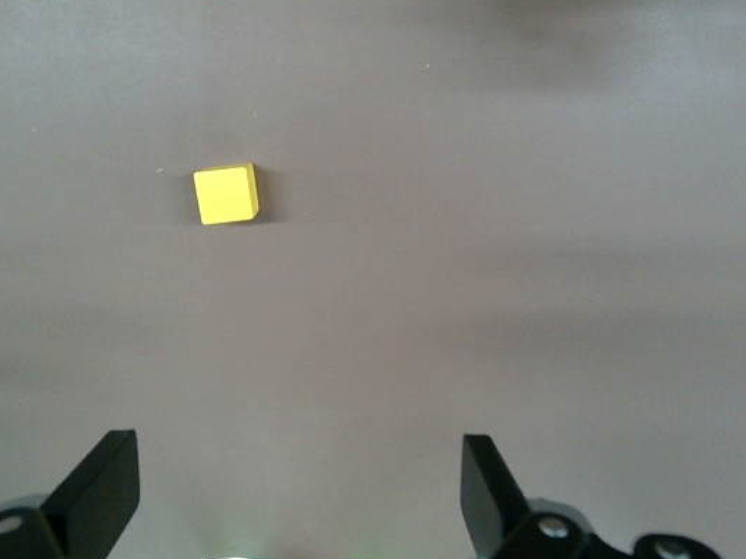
Prompt: how far to strafe and how far to raise or lower to aim at the yellow block @ (226, 188)
In centimetres, please. Reply in plain English.
Response: Move the gripper 9.4 cm left and 7.3 cm up.

Prompt: What's the distance from my viewpoint to the yellow block @ (226, 188)? In centimetres, please. Reply in plain English.
Response: 51.7 cm, roughly.

